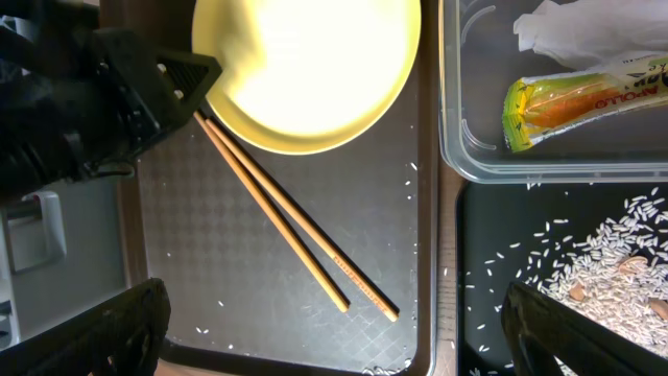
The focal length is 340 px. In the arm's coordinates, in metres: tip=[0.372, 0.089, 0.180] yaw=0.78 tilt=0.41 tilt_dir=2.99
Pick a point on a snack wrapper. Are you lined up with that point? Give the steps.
Snack wrapper: at (555, 102)
Spot straight below the gripper: (390, 207)
Error right in the image ~ 0.106 m
Error up in the image ~ 0.078 m
Image right, in the arm's axes = (cos(yaw), sin(yaw)) = (cos(0.78), sin(0.78)) = (0.711, 0.703)
Image up, in the arm's axes = (-sin(yaw), cos(yaw)) = (-0.703, 0.711)
Move = error right * image right + error up * image up = 0.106 * (0.711, 0.703) + 0.078 * (-0.703, 0.711) = (0.021, 0.130) m
Target = tip + move = (0.372, 0.089) + (0.021, 0.130) = (0.393, 0.219) m
Length of the move = sqrt(0.021**2 + 0.130**2) = 0.132 m
Lined up (within 0.02 m)? 0.132 >= 0.02, so no
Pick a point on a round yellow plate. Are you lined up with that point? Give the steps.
Round yellow plate: at (314, 55)
Spot straight below the gripper: (390, 207)
Error right in the image ~ -0.063 m
Error up in the image ~ 0.123 m
Image right, in the arm's axes = (cos(yaw), sin(yaw)) = (cos(0.78), sin(0.78)) = (0.711, 0.703)
Image up, in the arm's axes = (-sin(yaw), cos(yaw)) = (-0.703, 0.711)
Move = error right * image right + error up * image up = -0.063 * (0.711, 0.703) + 0.123 * (-0.703, 0.711) = (-0.131, 0.043) m
Target = tip + move = (0.372, 0.089) + (-0.131, 0.043) = (0.241, 0.132) m
Length of the move = sqrt((-0.131)**2 + 0.043**2) = 0.138 m
Lined up (within 0.02 m)? 0.138 >= 0.02, so no
